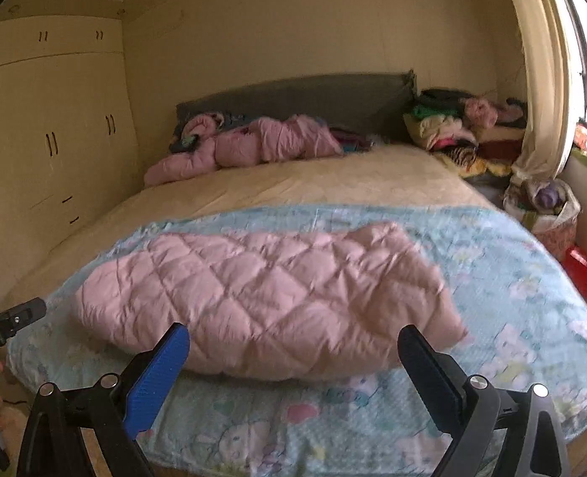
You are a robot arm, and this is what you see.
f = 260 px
**Taking the spot at pixel (x=436, y=196) as the closer one, how much farther is the spot at pixel (x=322, y=117)? Answer in metres.**
1.113 m

**What's the range from the camera to the spot at pixel (x=353, y=287)? Answer in metres.**
0.310 m

**Is the spot at pixel (x=171, y=146) nearer to the camera than the spot at pixel (x=448, y=383), or the other way round?**
The spot at pixel (x=448, y=383)

**Please tell me whether the spot at pixel (x=223, y=359) or the spot at pixel (x=469, y=307) is farther from the camera.**
The spot at pixel (x=469, y=307)

